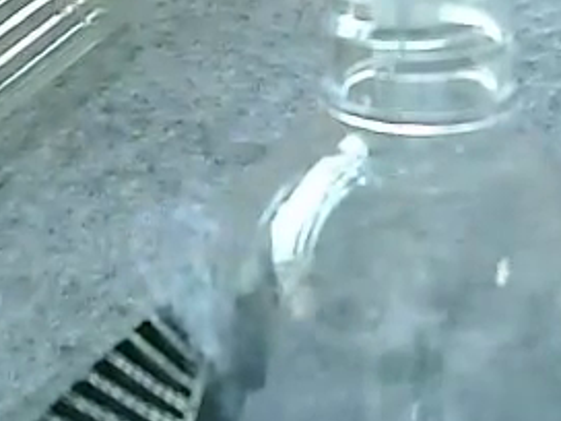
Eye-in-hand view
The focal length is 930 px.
**Question:** Under 20 centimeters from the camera, point x=535, y=40?
**Answer:** No

**Question:** Distance from point x=40, y=372 to point x=139, y=203, in centimetres? A rough figure will do.
**Answer:** 6 centimeters

**Question:** What distance is point x=46, y=250 from the camera at, in centimetres? A rough figure will do.
**Answer:** 30 centimeters

**Question:** What's the 3D distance point x=217, y=151 to point x=246, y=141, in centimetres? A rough figure will do.
**Answer:** 1 centimeter

**Question:** how far away is point x=40, y=372 from the camera in this shot
(in centimetres) A rough figure will do.
**Answer:** 26 centimeters

